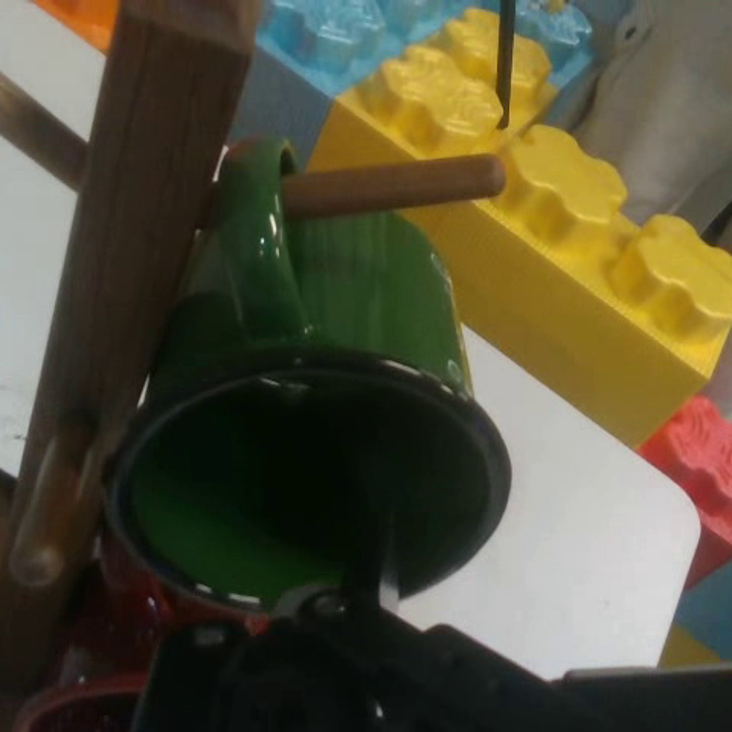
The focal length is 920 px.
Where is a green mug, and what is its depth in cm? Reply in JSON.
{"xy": [310, 420], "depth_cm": 27.4}
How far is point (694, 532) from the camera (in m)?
0.582
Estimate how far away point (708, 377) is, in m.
0.874
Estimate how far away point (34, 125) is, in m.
0.174
